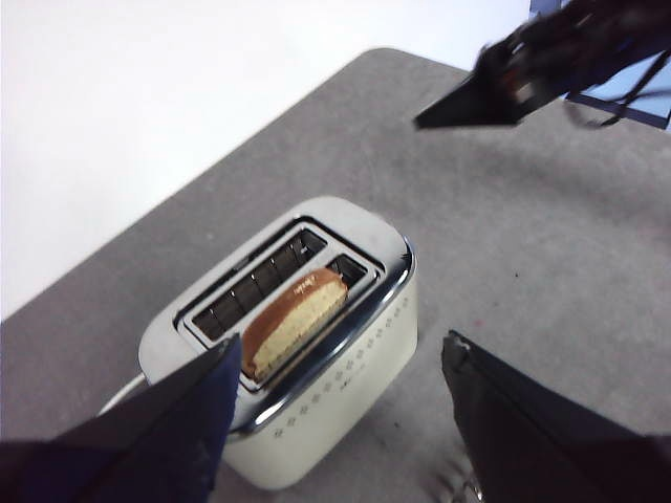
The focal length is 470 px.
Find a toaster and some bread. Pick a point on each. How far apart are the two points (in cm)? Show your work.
Toaster: pixel (314, 398), depth ≈ 39.8 cm
Bread: pixel (294, 320), depth ≈ 37.4 cm
Offset across the image ≈ 7.1 cm
Depth offset = 39.8 - 37.4 = 2.4 cm
Straight-line distance = √(offset across the image² + depth offset²) = √(7.1² + 2.4²) = 7.5 cm
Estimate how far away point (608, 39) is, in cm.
33.1
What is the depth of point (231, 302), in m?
0.450
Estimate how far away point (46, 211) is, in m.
0.676
